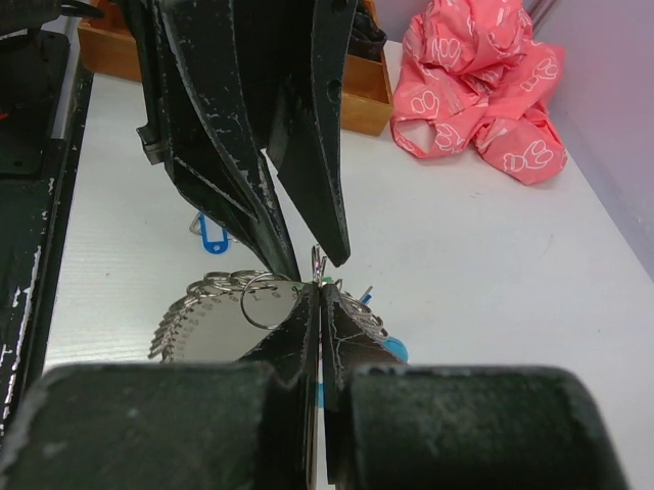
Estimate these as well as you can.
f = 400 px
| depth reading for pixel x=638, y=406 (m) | 0.412 |
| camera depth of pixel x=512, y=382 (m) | 0.034 |
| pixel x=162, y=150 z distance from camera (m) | 0.181 |
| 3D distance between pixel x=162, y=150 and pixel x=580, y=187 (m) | 0.639 |
